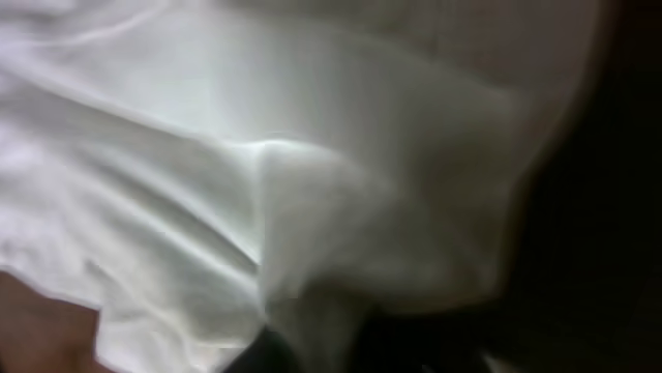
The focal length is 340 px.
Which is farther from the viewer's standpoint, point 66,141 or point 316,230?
point 66,141

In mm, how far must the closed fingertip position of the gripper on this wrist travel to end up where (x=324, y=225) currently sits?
23

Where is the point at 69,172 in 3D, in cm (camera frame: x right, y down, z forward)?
(-12.5, -0.6, 16.2)

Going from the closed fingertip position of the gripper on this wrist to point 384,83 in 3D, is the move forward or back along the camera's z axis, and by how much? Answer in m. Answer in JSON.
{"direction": "back", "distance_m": 0.018}

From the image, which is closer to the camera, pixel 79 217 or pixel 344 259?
pixel 344 259

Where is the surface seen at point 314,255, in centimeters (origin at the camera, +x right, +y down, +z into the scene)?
(-0.4, 2.1, 10.0)

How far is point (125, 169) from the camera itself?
5.59 inches

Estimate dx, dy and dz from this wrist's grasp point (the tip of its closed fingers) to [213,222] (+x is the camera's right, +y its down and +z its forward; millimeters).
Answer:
(-42, -21, 30)

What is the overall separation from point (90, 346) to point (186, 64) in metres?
0.211

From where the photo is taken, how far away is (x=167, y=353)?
0.550ft

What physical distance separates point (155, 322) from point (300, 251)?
0.103 metres

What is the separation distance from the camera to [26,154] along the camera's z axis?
6.76 inches

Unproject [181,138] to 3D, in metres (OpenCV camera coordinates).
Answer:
(-0.054, -0.017, 0.122)

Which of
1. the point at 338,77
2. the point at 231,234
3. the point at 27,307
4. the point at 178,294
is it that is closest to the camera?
the point at 338,77

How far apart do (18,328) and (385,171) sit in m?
0.372

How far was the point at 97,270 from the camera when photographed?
0.572 feet

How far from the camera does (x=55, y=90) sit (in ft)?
0.498

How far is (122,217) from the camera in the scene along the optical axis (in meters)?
0.149

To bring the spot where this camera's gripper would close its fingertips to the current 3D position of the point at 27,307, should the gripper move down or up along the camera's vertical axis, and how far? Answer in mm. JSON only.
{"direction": "down", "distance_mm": 61}

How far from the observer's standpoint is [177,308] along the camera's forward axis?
0.146 meters

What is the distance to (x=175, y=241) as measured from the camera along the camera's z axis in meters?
0.136

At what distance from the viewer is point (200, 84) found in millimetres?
108

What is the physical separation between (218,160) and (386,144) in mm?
62

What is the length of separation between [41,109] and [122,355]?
13.9 cm

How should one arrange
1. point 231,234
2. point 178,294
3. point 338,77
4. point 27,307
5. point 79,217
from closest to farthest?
point 338,77 < point 231,234 < point 178,294 < point 79,217 < point 27,307

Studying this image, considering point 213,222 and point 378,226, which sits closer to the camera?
point 378,226

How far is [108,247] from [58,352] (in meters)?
0.167
